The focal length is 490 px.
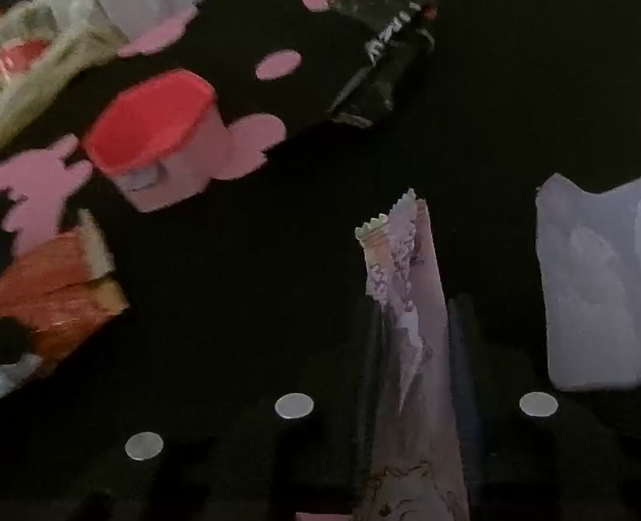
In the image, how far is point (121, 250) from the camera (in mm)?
216

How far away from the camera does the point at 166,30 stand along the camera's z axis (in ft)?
1.144

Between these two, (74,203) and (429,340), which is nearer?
(429,340)

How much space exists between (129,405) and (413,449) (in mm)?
117

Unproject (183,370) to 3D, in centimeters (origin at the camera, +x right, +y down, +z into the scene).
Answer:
(-5.0, 4.0, 17.2)

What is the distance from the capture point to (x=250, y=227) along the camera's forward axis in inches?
7.99

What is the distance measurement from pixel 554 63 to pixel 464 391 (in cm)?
20.1

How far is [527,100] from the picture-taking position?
204 millimetres

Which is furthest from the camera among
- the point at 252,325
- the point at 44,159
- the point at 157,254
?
the point at 44,159

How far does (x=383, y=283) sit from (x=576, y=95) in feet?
0.491

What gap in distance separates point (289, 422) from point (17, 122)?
0.354 metres

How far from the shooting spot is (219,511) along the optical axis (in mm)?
61

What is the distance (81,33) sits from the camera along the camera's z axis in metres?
0.342

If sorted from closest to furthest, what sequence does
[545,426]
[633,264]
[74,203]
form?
[545,426] → [633,264] → [74,203]

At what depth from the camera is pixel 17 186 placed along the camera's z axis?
277 mm

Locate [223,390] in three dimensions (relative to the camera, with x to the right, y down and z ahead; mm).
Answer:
(-34, 45, 163)

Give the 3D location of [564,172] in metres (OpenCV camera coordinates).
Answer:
(0.096, -0.034, 0.175)

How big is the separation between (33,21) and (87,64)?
0.197 metres

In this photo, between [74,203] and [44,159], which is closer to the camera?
[74,203]

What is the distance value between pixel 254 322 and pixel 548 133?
0.470ft

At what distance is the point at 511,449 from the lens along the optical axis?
0.069 meters

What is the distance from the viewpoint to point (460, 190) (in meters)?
0.185

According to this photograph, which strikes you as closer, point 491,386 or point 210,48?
point 491,386
